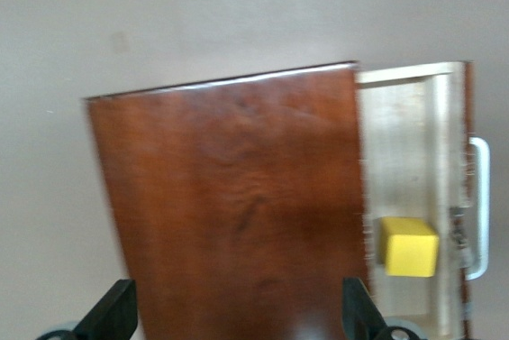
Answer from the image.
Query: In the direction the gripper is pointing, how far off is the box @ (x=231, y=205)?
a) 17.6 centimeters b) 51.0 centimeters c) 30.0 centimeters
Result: a)
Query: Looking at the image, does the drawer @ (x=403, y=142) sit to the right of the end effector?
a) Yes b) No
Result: a)
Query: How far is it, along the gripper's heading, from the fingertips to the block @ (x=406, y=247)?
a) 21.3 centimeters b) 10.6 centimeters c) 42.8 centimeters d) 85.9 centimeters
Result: a)
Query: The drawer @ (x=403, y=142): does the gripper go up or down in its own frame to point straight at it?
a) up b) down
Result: a)
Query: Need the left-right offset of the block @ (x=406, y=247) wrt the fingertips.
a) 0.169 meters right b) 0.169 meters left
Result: a)
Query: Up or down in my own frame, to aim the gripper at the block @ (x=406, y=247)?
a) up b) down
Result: b)
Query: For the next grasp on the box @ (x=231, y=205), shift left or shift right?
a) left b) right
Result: a)
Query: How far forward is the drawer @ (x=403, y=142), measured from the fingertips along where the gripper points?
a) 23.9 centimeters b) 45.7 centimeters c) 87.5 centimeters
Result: a)
